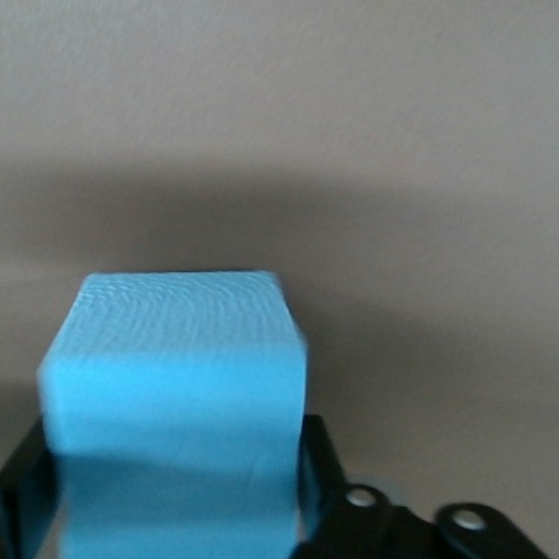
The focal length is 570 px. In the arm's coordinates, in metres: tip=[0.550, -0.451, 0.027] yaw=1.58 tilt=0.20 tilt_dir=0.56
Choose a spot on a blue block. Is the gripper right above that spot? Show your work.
Blue block: at (173, 417)
Where the gripper would land: (181, 439)
Offset right in the picture ≈ -0.002 m
Offset up in the picture ≈ 0.025 m
Picture right, in the arm's axes = (cos(yaw), sin(yaw)) = (cos(1.58), sin(1.58)) = (-0.009, 1.000)
Picture up, in the arm's axes = (-sin(yaw), cos(yaw)) = (-1.000, -0.009)
Move = offset right · picture right + offset up · picture up = -0.002 · (-0.009, 1.000) + 0.025 · (-1.000, -0.009) = (-0.025, -0.002) m
Goal = tip + move = (0.550, -0.451) + (-0.025, -0.002) = (0.525, -0.453) m
Distance to move = √((-0.025)² + (-0.002)²) = 0.025 m
Lined up (within 0.02 m)? 0.025 ≥ 0.02, so no
